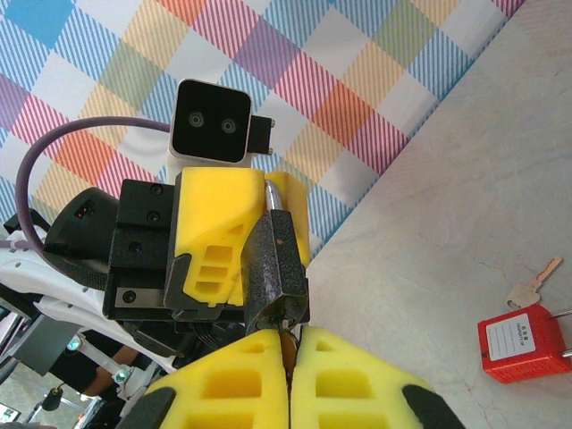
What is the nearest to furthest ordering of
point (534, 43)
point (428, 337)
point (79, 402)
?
point (428, 337) → point (534, 43) → point (79, 402)

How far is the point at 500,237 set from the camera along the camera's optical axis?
1.041 feet

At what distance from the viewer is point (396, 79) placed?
64.1cm

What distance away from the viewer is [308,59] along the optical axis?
62.6 cm

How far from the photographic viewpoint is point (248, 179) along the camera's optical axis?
11.5 centimetres

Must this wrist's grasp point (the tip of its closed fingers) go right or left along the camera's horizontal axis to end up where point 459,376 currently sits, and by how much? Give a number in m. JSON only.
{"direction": "right", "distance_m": 0.137}

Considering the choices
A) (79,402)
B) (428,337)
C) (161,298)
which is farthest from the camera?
(79,402)

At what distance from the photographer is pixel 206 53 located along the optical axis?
61.7cm

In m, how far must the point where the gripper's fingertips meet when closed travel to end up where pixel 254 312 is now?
0.01

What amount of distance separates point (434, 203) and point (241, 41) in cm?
42.8

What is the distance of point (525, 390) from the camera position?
22.5cm

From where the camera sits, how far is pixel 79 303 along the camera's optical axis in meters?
0.33

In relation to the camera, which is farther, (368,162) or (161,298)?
(368,162)

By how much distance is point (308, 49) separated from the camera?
0.62m

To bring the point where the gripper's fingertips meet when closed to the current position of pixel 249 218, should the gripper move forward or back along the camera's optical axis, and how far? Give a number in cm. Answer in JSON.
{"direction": "forward", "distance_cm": 1.8}

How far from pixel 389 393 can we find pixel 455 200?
15.63 inches

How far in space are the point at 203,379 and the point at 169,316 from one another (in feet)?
0.38

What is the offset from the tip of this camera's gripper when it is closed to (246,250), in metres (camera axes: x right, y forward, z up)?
(-0.013, 0.020, 0.024)

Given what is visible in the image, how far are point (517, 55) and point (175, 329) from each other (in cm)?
55.4

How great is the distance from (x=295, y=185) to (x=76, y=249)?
175mm

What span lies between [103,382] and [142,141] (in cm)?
90.5

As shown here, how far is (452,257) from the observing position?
0.35 metres

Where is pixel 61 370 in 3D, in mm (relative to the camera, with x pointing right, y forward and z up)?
(-668, 1053, -468)

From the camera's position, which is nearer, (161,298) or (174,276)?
(174,276)

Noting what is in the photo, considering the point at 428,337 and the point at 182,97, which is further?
the point at 428,337

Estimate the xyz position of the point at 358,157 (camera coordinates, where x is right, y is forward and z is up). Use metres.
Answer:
(0.149, 0.681, 0.112)

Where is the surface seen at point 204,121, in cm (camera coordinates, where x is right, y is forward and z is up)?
(-4.2, 19.1, 5.1)
